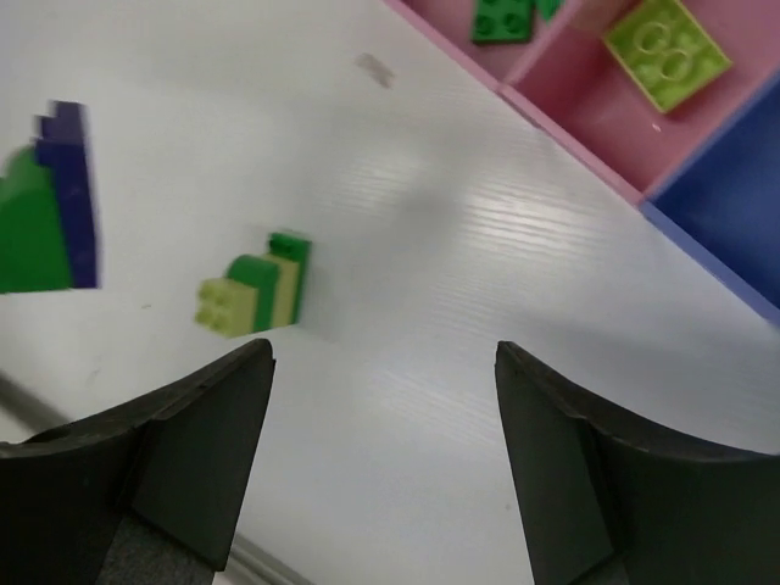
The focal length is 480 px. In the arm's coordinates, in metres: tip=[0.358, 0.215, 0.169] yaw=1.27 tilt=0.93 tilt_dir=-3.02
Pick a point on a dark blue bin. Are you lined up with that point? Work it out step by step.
Dark blue bin: pixel (719, 207)
Spot straight below the gripper: (517, 309)
Offset right in the picture ≈ 0.098 m
Offset up in the picture ≈ 0.053 m
Picture right, in the arm's axes = (cos(yaw), sin(yaw)) = (cos(1.27), sin(1.27)) = (0.296, 0.955)
Picture up, in the arm's axes = (-sin(yaw), cos(yaw)) = (-0.955, 0.296)
Move = offset right * picture right + offset up * picture up = 0.098 * (0.296, 0.955) + 0.053 * (-0.955, 0.296) = (-0.022, 0.109) m
Target = tip + move = (0.358, 0.215) + (-0.022, 0.109) = (0.336, 0.324) m
Distance to move = sqrt((-0.022)^2 + 0.109^2) = 0.111 m
Lined up (within 0.02 m)? 0.111 >= 0.02, so no
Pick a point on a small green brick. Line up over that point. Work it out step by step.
Small green brick: pixel (659, 43)
Spot straight below the gripper: (517, 309)
Offset right in the picture ≈ 0.072 m
Offset up in the picture ≈ 0.126 m
Picture right, in the arm's axes = (cos(yaw), sin(yaw)) = (cos(1.27), sin(1.27)) = (0.296, 0.955)
Picture up, in the arm's axes = (-sin(yaw), cos(yaw)) = (-0.955, 0.296)
Move = offset right * picture right + offset up * picture up = 0.072 * (0.296, 0.955) + 0.126 * (-0.955, 0.296) = (-0.099, 0.106) m
Target = tip + move = (0.358, 0.215) + (-0.099, 0.106) = (0.259, 0.321) m
Distance to move = sqrt((-0.099)^2 + 0.106^2) = 0.145 m
Lined up to begin with (within 0.02 m)? 0.145 >= 0.02, so no
